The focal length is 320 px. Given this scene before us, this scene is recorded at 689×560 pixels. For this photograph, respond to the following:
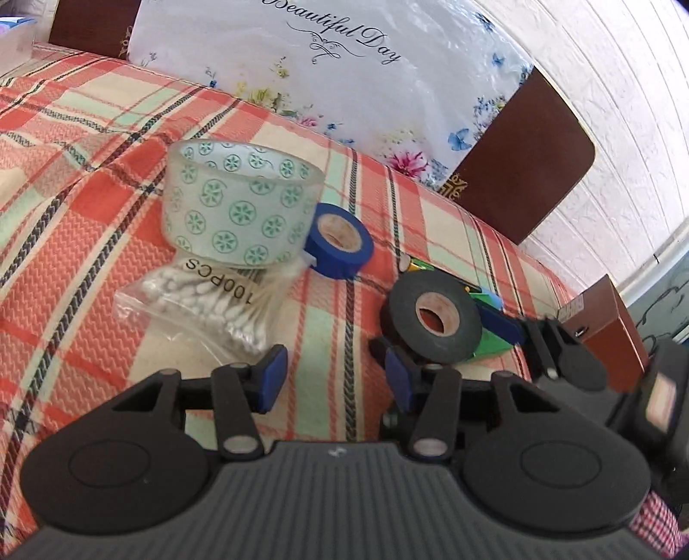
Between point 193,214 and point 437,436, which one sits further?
point 193,214

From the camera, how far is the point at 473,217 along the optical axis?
444 mm

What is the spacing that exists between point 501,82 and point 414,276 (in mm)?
307

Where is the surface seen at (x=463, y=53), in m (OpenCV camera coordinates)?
(0.154, -0.270, 0.294)

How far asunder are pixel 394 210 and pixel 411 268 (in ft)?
0.29

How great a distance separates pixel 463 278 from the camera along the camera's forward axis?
0.32 metres

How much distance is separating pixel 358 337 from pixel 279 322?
0.05 meters

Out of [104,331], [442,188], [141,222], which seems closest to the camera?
[104,331]

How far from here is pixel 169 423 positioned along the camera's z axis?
0.06 m

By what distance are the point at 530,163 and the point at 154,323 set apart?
1.648 feet

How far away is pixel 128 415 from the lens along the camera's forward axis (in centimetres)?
6.2

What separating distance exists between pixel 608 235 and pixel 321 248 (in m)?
0.70

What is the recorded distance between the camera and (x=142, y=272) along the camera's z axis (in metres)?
0.15

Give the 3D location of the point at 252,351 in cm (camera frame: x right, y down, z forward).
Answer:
(-3.8, 3.4, 14.3)

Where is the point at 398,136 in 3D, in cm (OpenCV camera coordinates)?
(8.2, -18.3, 38.3)

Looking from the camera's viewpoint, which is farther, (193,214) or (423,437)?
(193,214)

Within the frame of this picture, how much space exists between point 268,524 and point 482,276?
35.9 centimetres

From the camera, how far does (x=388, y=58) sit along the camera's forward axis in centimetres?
30.6

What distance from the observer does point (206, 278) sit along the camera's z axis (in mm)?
140

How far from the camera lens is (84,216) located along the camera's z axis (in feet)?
0.47

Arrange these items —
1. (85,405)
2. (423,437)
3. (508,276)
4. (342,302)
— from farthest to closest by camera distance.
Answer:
(508,276), (342,302), (85,405), (423,437)

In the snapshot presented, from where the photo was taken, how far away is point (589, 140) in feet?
1.17
